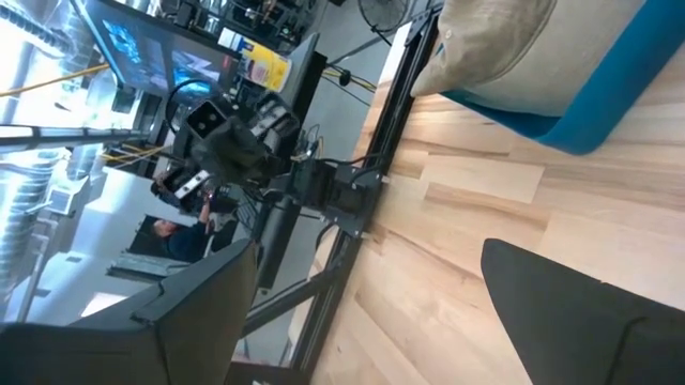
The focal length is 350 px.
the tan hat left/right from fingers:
0.167 m to the right.
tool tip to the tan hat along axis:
0.262 m.
